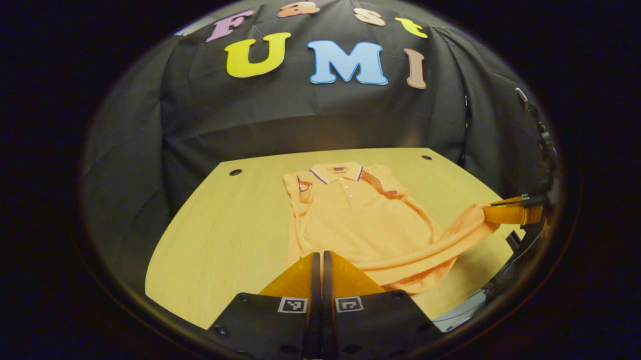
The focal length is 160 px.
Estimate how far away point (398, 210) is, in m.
0.35
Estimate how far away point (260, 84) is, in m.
0.56
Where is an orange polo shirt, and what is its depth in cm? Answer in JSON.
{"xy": [359, 218], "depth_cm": 34.2}
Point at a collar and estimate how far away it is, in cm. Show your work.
Location: (321, 170)
Edge pixels: (314, 174), (362, 171)
Span in the image = sqrt((362 - 314)^2 + (174 - 171)^2) = 48 px
Actual span: about 16.0 cm
Distance from the camera = focal length * actual span / span in the image = 160 * 16.0 / 48 = 53.3 cm
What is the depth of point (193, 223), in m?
0.32
